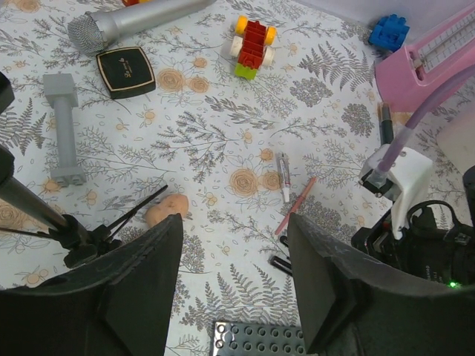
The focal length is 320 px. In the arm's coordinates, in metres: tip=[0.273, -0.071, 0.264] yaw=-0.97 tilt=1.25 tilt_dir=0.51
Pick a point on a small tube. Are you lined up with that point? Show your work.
Small tube: at (283, 174)
Where the gripper would land, going straight down: (183, 270)
Gap right in the image ≈ 0.127 m
Gap up in the image ≈ 0.132 m
Image right, in the arm's axes = (cos(yaw), sin(yaw)) = (cos(-0.97), sin(-0.97)) = (0.565, -0.825)
Image up, in the arm's axes = (-sin(yaw), cos(yaw)) = (0.825, 0.565)
Move = gap right × image right + gap up × image up = 0.127 × (0.565, -0.825) + 0.132 × (0.825, 0.565) = (0.181, -0.030) m
Target = tip + move = (0.273, -0.071) + (0.181, -0.030) = (0.454, -0.101) m
Length of the move = √(0.181² + (-0.030)²) = 0.183 m
Lined up (within 0.02 m)? 0.183 ≥ 0.02, so no
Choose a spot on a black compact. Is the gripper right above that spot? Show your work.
Black compact: at (125, 73)
Where the gripper would land, going straight down: (183, 270)
Gap right in the image ≈ -0.096 m
Gap up in the image ≈ 0.250 m
Image right, in the arm's axes = (cos(yaw), sin(yaw)) = (cos(-0.97), sin(-0.97)) = (0.565, -0.825)
Image up, in the arm's axes = (-sin(yaw), cos(yaw)) = (0.825, 0.565)
Move = gap right × image right + gap up × image up = -0.096 × (0.565, -0.825) + 0.250 × (0.825, 0.565) = (0.152, 0.220) m
Target = tip + move = (0.273, -0.071) + (0.152, 0.220) = (0.425, 0.149) m
Length of the move = √(0.152² + 0.220²) = 0.267 m
Lined up (within 0.02 m)? 0.267 ≥ 0.02, so no
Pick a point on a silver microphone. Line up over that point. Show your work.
Silver microphone: at (139, 18)
Where the gripper would land, going straight down: (183, 270)
Gap right in the image ≈ -0.088 m
Gap up in the image ≈ 0.337 m
Image right, in the arm's axes = (cos(yaw), sin(yaw)) = (cos(-0.97), sin(-0.97)) = (0.565, -0.825)
Image up, in the arm's axes = (-sin(yaw), cos(yaw)) = (0.825, 0.565)
Move = gap right × image right + gap up × image up = -0.088 × (0.565, -0.825) + 0.337 × (0.825, 0.565) = (0.228, 0.263) m
Target = tip + move = (0.273, -0.071) + (0.228, 0.263) = (0.501, 0.192) m
Length of the move = √(0.228² + 0.263²) = 0.348 m
Already lined up (within 0.02 m)? 0.348 ≥ 0.02, so no
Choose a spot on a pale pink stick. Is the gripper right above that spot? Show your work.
Pale pink stick: at (296, 205)
Where the gripper would land, going straight down: (183, 270)
Gap right in the image ≈ 0.148 m
Gap up in the image ≈ 0.092 m
Image right, in the arm's axes = (cos(yaw), sin(yaw)) = (cos(-0.97), sin(-0.97)) = (0.565, -0.825)
Image up, in the arm's axes = (-sin(yaw), cos(yaw)) = (0.825, 0.565)
Move = gap right × image right + gap up × image up = 0.148 × (0.565, -0.825) + 0.092 × (0.825, 0.565) = (0.160, -0.070) m
Target = tip + move = (0.273, -0.071) + (0.160, -0.070) = (0.433, -0.141) m
Length of the move = √(0.160² + (-0.070)²) = 0.175 m
Lined up (within 0.02 m)? 0.175 ≥ 0.02, so no
